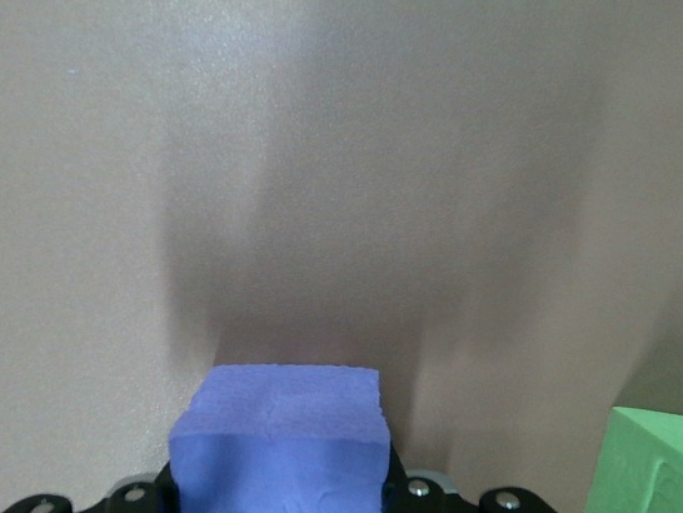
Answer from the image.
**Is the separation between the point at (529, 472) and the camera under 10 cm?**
no

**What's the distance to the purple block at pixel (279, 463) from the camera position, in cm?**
11.3 cm

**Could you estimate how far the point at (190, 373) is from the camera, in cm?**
17.0 cm

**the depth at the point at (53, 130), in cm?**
15.5 cm

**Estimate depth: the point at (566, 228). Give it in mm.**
176 mm

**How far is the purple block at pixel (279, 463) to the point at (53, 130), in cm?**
12.8 cm

